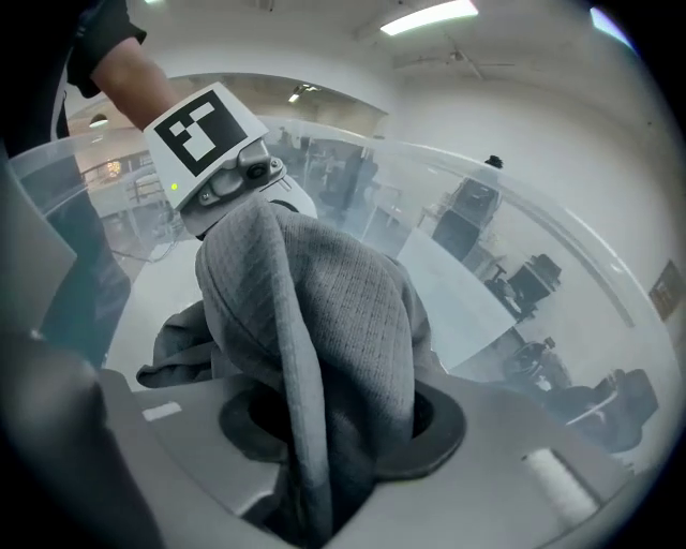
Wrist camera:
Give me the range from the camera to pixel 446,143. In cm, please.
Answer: 190.9
